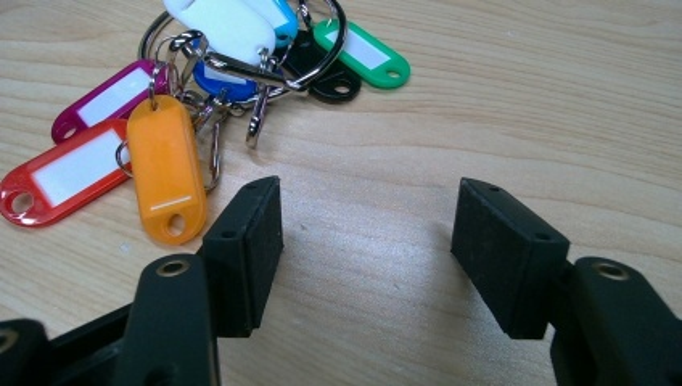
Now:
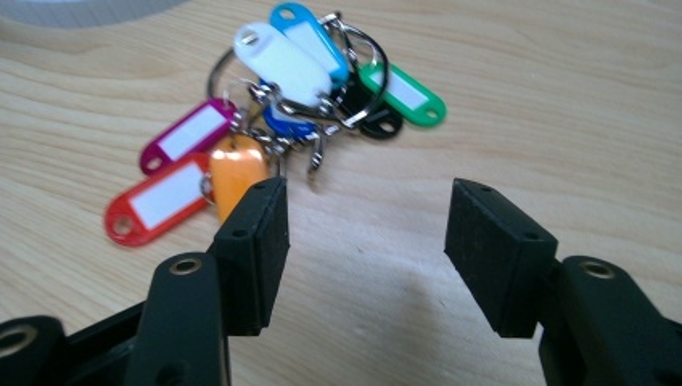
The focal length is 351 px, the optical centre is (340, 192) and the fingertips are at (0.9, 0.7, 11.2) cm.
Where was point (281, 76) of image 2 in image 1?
[218, 30]
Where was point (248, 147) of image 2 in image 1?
[173, 111]
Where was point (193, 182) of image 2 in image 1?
[111, 152]
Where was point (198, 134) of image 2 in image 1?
[122, 98]
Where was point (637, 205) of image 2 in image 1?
[624, 171]
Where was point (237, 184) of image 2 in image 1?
[159, 154]
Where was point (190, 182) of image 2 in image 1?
[107, 152]
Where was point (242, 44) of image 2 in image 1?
out of view
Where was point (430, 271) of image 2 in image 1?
[384, 249]
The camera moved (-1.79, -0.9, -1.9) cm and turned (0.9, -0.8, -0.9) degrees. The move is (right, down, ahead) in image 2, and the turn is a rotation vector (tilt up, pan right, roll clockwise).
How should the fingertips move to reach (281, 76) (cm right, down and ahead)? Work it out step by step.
Match in image 1: (218, 30)
Lens distortion: small
Corrected for the turn = (218, 30) rotated by (-0.9, 0.8, 0.9) degrees = (227, 36)
Shift in x = 227 - 281 = -54 px
Pixels from centre = 227 - 340 = -113 px
Depth = (focal length * move right - pixels from centre * move ahead) / shift = (351 * (-1.79) - (-113) * (-1.9)) / (-54) = (-628.29 - 214.7) / (-54) = -842.99 / (-54) = 15.6 cm
Right of the camera = (x - centre x) * depth / focal length = (281 - 340) * 15.6 / 351 = -2.6 cm
Down from the camera = (y - centre y) * depth / focal length = (76 - 192) * 15.6 / 351 = -5.2 cm
From the fingertips = (right, down, depth) - fingertips = (-2.6, -5.2, 15.6) - (0.9, 0.7, 11.2) = (-3.5, -5.9, 4.4) cm
Is that point where the fingertips would close? no
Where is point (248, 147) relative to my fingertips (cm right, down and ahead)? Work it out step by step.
Match in image 1: (173, 111)
Lens distortion: small
Corrected for the turn = (173, 111) rotated by (-0.9, 0.8, 0.9) degrees = (181, 115)
Shift in x = 181 - 248 = -67 px
Pixels from centre = 181 - 340 = -159 px
Depth = (focal length * move right - pixels from centre * move ahead) / shift = (351 * (-1.79) - (-159) * (-1.9)) / (-67) = (-628.29 - 302.1) / (-67) = -930.39 / (-67) = 13.9 cm
Right of the camera = (x - centre x) * depth / focal length = (248 - 340) * 13.9 / 351 = -3.6 cm
Down from the camera = (y - centre y) * depth / focal length = (147 - 192) * 13.9 / 351 = -1.8 cm
From the fingertips = (right, down, depth) - fingertips = (-3.6, -1.8, 13.9) - (0.9, 0.7, 11.2) = (-4.5, -2.5, 2.7) cm
Is that point where the fingertips would close? no
